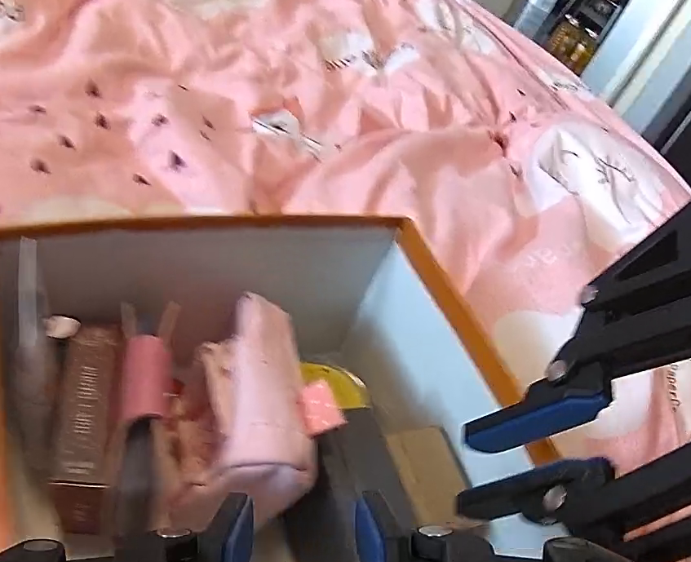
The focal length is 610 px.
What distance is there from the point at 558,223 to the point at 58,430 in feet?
1.334

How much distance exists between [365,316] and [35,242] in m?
0.201

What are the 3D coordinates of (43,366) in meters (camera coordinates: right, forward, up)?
(-0.124, 0.227, -0.033)

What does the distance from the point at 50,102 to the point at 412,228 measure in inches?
12.08

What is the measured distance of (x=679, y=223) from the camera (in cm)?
17.3

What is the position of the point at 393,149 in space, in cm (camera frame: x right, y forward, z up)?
(4.0, 49.6, 10.9)

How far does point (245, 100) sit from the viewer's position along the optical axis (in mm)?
558

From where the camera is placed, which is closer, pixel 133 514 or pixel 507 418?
pixel 507 418

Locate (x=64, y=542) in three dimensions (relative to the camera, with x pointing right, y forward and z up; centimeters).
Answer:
(-13.3, 24.6, -12.1)

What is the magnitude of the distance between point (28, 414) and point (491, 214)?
1.176 ft

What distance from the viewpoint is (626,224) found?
22.69 inches

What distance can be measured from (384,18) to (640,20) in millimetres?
2776

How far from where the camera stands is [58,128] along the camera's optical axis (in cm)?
40.0

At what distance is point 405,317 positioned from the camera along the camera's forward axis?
336 mm

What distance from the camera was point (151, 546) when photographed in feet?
0.313

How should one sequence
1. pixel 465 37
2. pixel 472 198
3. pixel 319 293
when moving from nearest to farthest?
pixel 319 293 → pixel 472 198 → pixel 465 37

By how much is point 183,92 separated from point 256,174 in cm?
12.3

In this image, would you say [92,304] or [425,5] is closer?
[92,304]

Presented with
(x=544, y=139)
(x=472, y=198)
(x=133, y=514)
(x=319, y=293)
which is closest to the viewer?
(x=133, y=514)

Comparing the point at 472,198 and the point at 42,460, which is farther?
the point at 472,198

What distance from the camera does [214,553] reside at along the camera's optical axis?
106 mm

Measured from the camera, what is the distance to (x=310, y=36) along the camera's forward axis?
2.389ft

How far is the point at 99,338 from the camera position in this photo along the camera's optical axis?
0.902 ft
